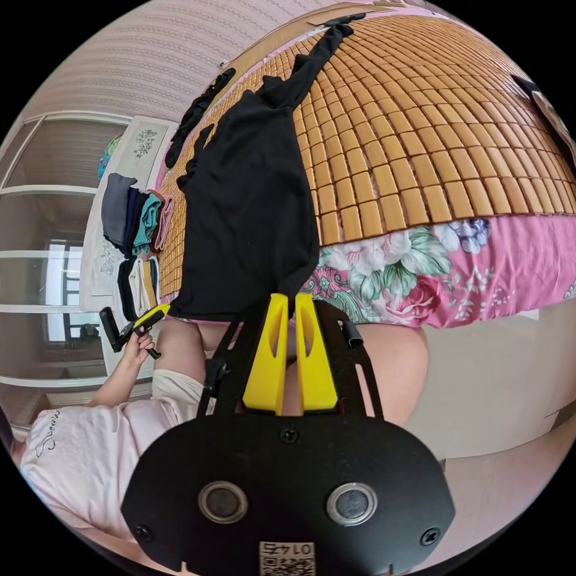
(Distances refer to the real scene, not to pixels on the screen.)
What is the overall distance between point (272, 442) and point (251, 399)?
21 millimetres

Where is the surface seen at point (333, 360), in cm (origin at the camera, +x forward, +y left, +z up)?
(7.2, -2.0, -3.1)

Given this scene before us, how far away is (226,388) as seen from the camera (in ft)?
0.199

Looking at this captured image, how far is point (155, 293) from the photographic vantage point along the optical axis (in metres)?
0.752

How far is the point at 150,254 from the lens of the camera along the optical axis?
2.336 feet

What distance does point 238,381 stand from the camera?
0.064 m

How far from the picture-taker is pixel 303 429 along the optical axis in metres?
0.044

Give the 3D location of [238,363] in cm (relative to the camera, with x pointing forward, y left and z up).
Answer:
(7.1, 2.1, -3.2)

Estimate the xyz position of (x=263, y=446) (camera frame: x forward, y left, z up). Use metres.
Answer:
(0.039, 0.007, -0.045)

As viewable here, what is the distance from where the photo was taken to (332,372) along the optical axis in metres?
0.068

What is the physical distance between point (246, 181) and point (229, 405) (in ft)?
0.927

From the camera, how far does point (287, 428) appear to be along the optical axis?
0.044m

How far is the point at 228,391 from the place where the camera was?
6.0cm

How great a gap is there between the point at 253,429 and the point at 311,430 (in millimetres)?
18

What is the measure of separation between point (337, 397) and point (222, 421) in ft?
0.135

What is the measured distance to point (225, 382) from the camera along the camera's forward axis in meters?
0.063
